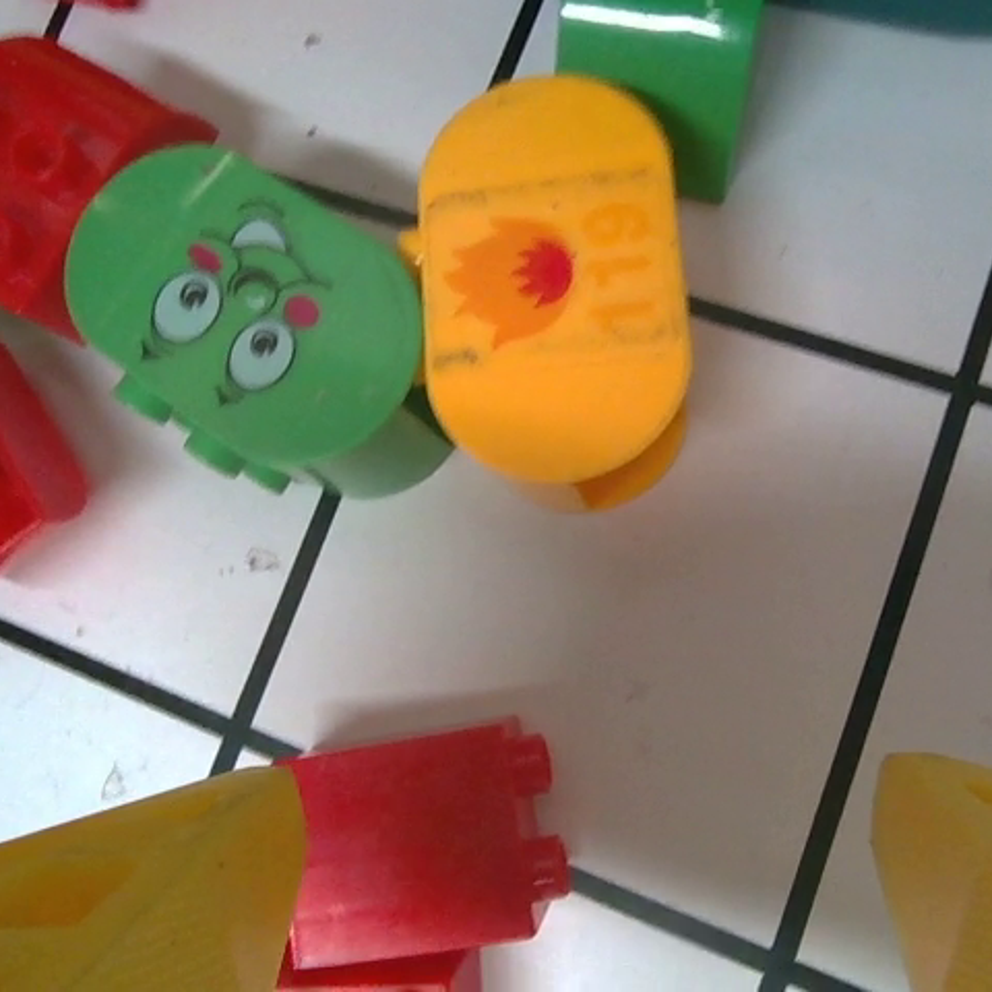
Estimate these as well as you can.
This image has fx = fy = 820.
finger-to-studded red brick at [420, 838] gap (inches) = 1.7
